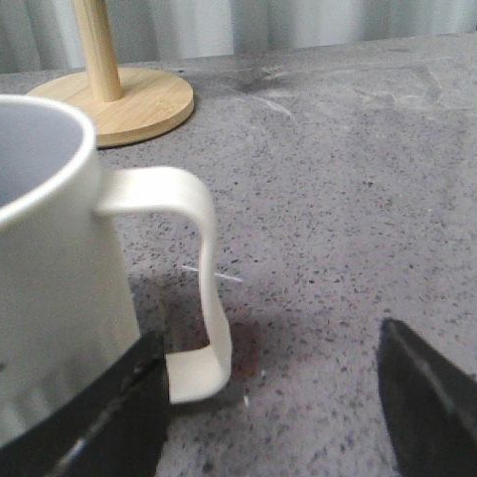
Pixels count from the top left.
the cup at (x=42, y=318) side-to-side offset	Left: 4.9 cm.
